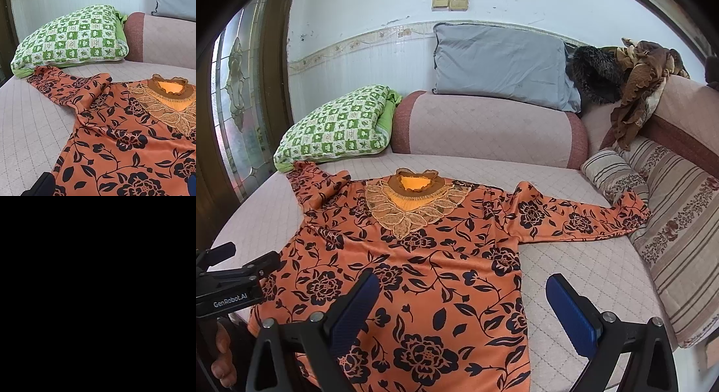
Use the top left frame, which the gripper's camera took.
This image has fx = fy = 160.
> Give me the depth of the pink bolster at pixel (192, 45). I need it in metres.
0.602
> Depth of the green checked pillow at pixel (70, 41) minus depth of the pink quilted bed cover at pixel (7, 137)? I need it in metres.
0.245
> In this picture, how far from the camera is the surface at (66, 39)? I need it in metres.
0.609
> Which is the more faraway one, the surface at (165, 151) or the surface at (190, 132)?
surface at (190, 132)
